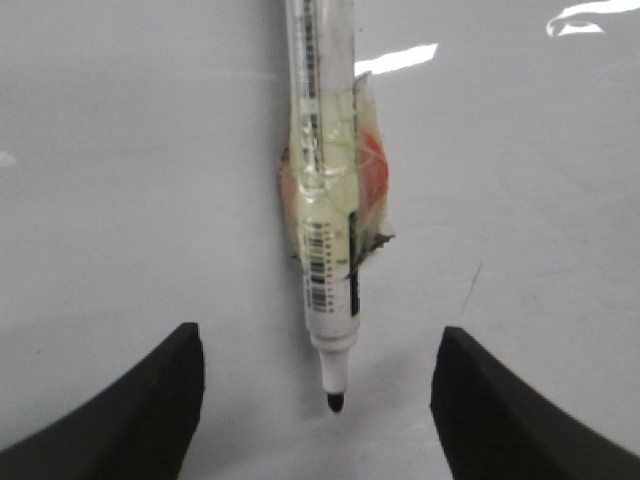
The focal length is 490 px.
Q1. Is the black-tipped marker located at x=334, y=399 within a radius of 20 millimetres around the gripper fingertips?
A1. No

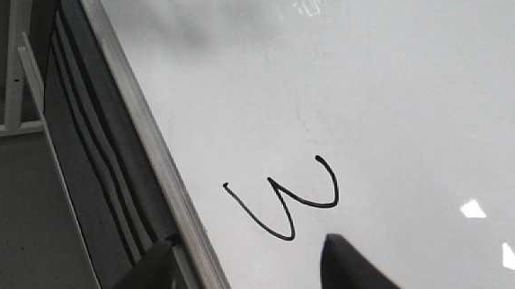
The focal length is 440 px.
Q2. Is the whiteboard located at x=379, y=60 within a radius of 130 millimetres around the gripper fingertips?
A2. No

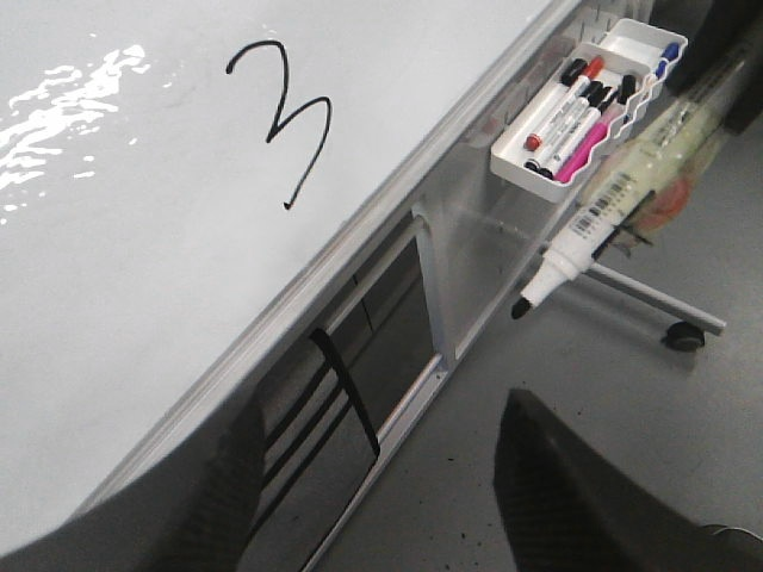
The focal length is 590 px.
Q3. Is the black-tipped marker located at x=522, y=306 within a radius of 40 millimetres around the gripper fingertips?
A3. No

